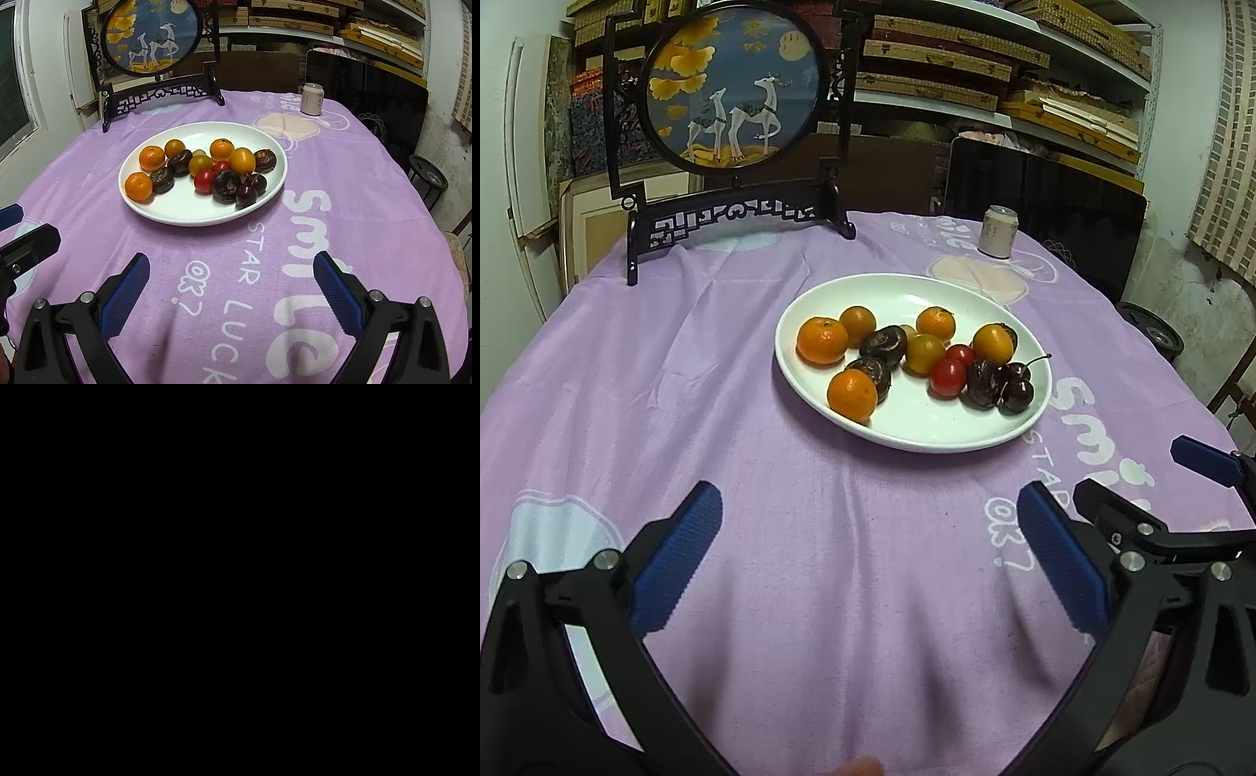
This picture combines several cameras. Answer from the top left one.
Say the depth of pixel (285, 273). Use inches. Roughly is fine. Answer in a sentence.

From the viewpoint of this photo, pixel (285, 273) is 8 inches away.

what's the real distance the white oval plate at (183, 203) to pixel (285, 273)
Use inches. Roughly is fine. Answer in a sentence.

The distance separating the white oval plate at (183, 203) and pixel (285, 273) is roughly 6 inches.

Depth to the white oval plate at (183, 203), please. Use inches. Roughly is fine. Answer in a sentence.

Along the camera's viewing axis, the white oval plate at (183, 203) is 10 inches out.

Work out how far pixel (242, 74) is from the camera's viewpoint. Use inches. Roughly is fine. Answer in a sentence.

Pixel (242, 74) sits 44 inches from the camera.

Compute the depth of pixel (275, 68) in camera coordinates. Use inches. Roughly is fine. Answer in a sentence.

Looking through the camera, pixel (275, 68) is about 42 inches away.

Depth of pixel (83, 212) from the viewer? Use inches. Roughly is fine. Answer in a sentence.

The z-distance from the camera to pixel (83, 212) is 10 inches.

